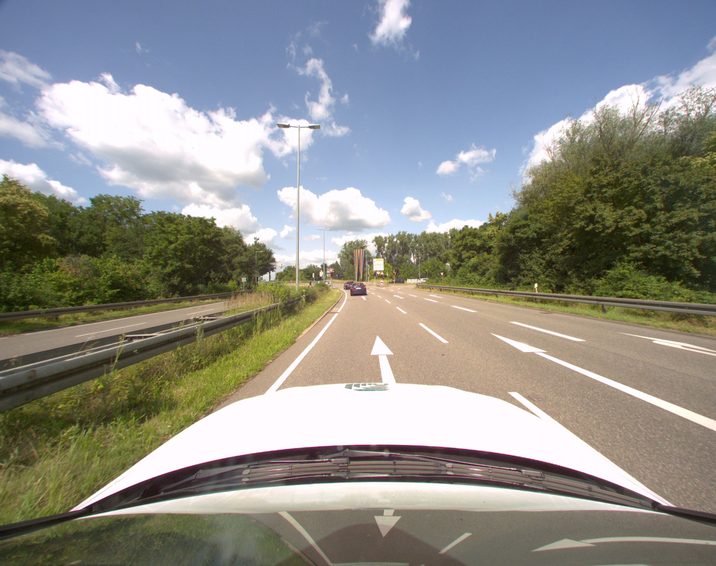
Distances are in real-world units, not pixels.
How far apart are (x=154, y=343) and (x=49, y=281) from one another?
2298 centimetres

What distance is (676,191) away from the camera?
1180cm

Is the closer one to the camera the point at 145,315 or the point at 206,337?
the point at 206,337

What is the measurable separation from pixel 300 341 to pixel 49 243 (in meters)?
40.0

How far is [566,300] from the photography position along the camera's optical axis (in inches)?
484

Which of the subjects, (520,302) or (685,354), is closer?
(685,354)

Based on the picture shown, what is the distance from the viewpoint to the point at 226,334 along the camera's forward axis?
6349 millimetres

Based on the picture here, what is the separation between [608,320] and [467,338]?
6618mm

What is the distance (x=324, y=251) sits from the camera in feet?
146

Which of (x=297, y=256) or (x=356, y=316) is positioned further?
(x=297, y=256)

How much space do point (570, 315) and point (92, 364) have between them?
14174 millimetres

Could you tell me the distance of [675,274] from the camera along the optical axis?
12839 mm

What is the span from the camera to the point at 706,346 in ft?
19.6

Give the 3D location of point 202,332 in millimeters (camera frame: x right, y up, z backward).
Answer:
(-2908, -911, -4846)

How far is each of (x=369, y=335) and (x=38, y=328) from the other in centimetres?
1415

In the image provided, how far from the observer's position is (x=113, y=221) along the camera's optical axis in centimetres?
4656

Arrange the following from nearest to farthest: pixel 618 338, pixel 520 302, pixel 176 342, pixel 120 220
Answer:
pixel 176 342
pixel 618 338
pixel 520 302
pixel 120 220

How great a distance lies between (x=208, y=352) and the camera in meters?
5.15

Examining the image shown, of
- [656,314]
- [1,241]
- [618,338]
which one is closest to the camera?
[618,338]

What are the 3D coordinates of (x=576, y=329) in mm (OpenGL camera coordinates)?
(6387, -1430, -8012)

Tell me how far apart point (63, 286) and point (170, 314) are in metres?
9.45

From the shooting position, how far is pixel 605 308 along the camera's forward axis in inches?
411

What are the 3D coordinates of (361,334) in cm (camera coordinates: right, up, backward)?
(-5, -151, -768)
